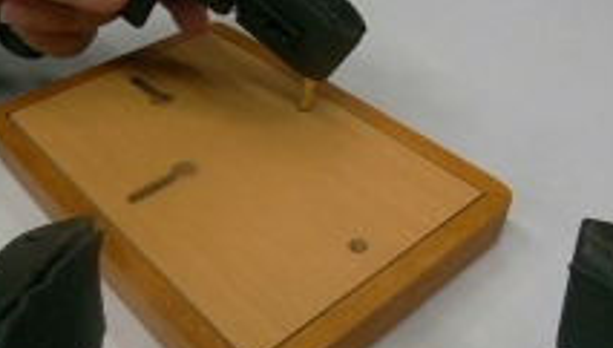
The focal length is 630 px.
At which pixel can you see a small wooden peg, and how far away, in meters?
[306, 96], 0.248 meters

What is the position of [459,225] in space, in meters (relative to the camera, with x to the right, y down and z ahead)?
(0.049, 0.017, 0.204)

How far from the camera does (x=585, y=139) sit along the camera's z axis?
0.907ft

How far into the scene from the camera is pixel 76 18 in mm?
248

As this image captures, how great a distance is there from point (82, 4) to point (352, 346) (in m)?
0.151

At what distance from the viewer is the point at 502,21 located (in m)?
0.358

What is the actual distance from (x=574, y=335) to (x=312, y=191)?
0.127 m

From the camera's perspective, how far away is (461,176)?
222mm

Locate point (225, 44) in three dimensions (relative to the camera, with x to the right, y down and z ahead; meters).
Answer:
(-0.037, -0.059, 0.291)

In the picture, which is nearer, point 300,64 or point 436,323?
point 436,323

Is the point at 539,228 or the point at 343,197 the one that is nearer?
the point at 343,197

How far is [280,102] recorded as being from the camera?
0.838ft

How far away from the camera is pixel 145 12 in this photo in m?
0.232

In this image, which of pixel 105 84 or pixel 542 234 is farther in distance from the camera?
pixel 105 84

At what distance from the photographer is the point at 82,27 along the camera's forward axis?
0.252 m

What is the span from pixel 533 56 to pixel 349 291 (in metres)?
0.204

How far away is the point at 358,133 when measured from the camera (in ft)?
0.789
